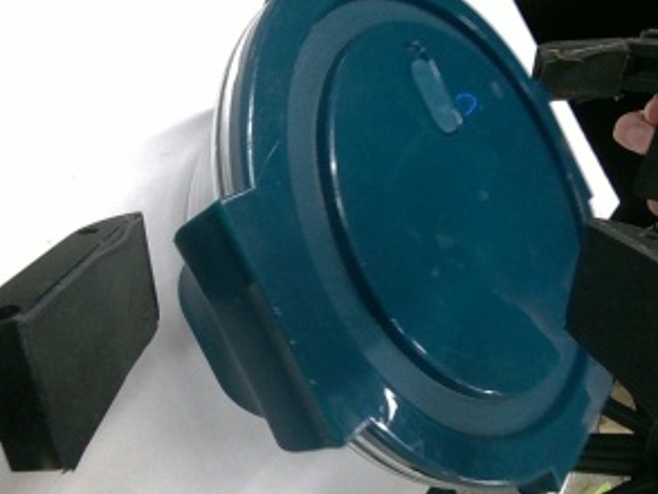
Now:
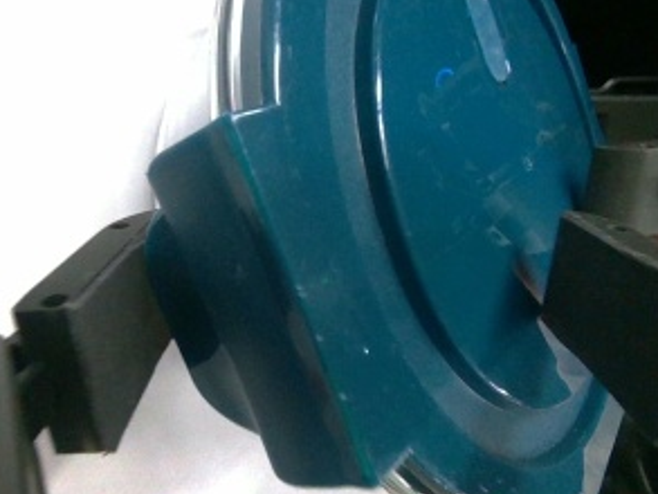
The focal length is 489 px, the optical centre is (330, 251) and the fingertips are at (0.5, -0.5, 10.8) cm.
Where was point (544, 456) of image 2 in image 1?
[515, 435]
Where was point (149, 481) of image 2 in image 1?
[198, 475]
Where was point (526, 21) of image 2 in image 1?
[479, 72]
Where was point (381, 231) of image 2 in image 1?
[343, 264]
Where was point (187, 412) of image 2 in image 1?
[225, 417]
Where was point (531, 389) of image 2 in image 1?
[494, 380]
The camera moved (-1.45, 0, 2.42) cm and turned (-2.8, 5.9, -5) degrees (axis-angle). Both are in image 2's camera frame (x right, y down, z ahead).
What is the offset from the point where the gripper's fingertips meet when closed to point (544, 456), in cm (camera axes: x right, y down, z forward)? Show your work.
Same point in image 1: (515, 435)
Lens distortion: small
Corrected for the turn = (515, 435) rotated by (2.8, -5.9, 5) degrees = (442, 416)
Parallax in x = 442 − 544 = -102 px
Pixels from centre = 442 − 330 = 112 px
Depth = (focal length × move right − pixels from centre × move ahead) ÷ parallax = (489 × (-1.45) − 112 × 2.42) ÷ (-102) = (-709.05 − 271.04) ÷ (-102) = -980.09 ÷ (-102) = 9.6 cm
Right of the camera = (x − centre x) × depth ÷ focal length = (544 − 330) × 9.6 ÷ 489 = 4.2 cm
Down from the camera = (y − centre y) × depth ÷ focal length = (456 − 251) × 9.6 ÷ 489 = 4.0 cm
From the fingertips = (right, down, depth) − fingertips = (4.2, 4.0, 9.6) − (0.5, -0.5, 10.8) = (3.7, 4.5, -1.2) cm
Between the fingers? no
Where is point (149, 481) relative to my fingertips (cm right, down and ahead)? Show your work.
Same point in image 1: (198, 475)
Lens distortion: small
Corrected for the turn = (198, 475) rotated by (2.8, -5.9, 5) degrees = (127, 439)
Parallax in y = 439 − 481 = -42 px
Pixels from centre = 439 − 251 = 188 px
Depth = (focal length × move down − pixels from centre × move ahead) ÷ parallax = (489 × 0 − 188 × 2.42) ÷ (-42) = (0 − 454.96) ÷ (-42) = -454.96 ÷ (-42) = 10.8 cm
Right of the camera = (x − centre x) × depth ÷ focal length = (149 − 330) × 10.8 ÷ 489 = -4.0 cm
Down from the camera = (y − centre y) × depth ÷ focal length = (481 − 251) × 10.8 ÷ 489 = 5.1 cm
From the fingertips = (right, down, depth) − fingertips = (-4.0, 5.1, 10.8) − (0.5, -0.5, 10.8) = (-4.5, 5.6, 0.0) cm
Between the fingers? no
